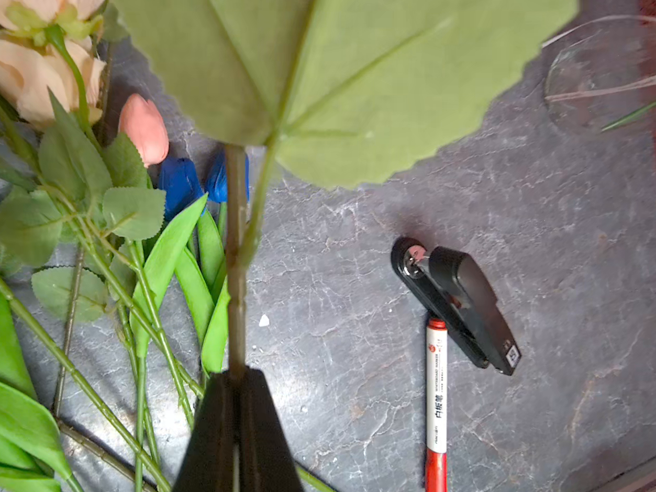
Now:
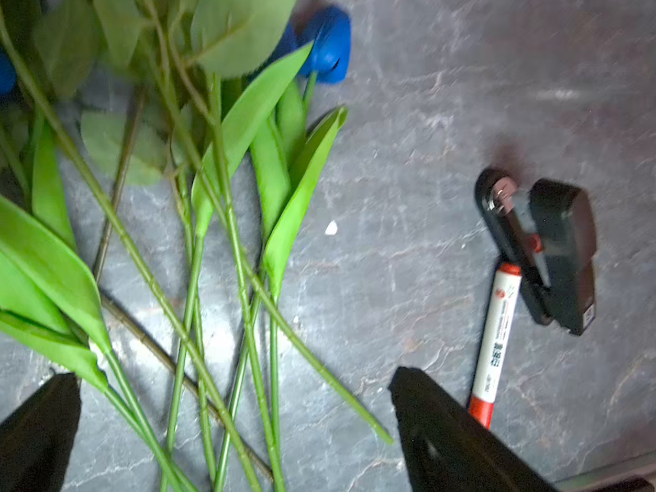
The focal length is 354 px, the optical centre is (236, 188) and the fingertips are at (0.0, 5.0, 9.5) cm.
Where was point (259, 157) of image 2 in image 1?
[184, 280]
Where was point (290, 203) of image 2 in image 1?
[214, 314]
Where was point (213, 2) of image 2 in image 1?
[112, 199]
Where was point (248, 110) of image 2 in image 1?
[164, 252]
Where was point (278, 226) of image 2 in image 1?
[208, 335]
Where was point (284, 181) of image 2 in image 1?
[207, 297]
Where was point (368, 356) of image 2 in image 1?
[318, 429]
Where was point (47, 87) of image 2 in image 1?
out of view
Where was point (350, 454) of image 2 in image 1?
out of view
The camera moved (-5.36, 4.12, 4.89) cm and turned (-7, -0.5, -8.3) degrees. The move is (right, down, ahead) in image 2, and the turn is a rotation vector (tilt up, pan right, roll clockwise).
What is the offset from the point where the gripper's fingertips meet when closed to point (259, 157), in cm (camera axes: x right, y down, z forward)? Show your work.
Match in image 1: (184, 280)
Lens distortion: small
With the camera's turn undone = (184, 280) rotated by (7, 0.5, 8.3) degrees = (179, 227)
Shift in x = 179 - 259 = -80 px
Pixels from centre = 179 - 236 = -57 px
Depth = (focal length * move right - pixels from centre * move ahead) / shift = (354 * (-5.36) - (-57) * 4.89) / (-80) = (-1897.44 - (-278.73)) / (-80) = -1618.71 / (-80) = 20.2 cm
Right of the camera = (x - centre x) * depth / focal length = (259 - 236) * 20.2 / 354 = 1.3 cm
Down from the camera = (y - centre y) * depth / focal length = (157 - 188) * 20.2 / 354 = -1.8 cm
From the fingertips = (right, down, depth) - fingertips = (1.3, -1.8, 20.2) - (0.0, 5.0, 9.5) = (1.3, -6.8, 10.7) cm
Between the fingers? no
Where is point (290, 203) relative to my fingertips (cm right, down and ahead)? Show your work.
Match in image 1: (214, 314)
Lens distortion: small
With the camera's turn undone = (214, 314) rotated by (7, 0.5, 8.3) degrees = (204, 263)
Shift in x = 204 - 290 = -86 px
Pixels from centre = 204 - 236 = -32 px
Depth = (focal length * move right - pixels from centre * move ahead) / shift = (354 * (-5.36) - (-32) * 4.89) / (-86) = (-1897.44 - (-156.48)) / (-86) = -1740.96 / (-86) = 20.2 cm
Right of the camera = (x - centre x) * depth / focal length = (290 - 236) * 20.2 / 354 = 3.1 cm
Down from the camera = (y - centre y) * depth / focal length = (203 - 188) * 20.2 / 354 = 0.9 cm
From the fingertips = (right, down, depth) - fingertips = (3.1, 0.9, 20.2) - (0.0, 5.0, 9.5) = (3.1, -4.1, 10.7) cm
Between the fingers? no
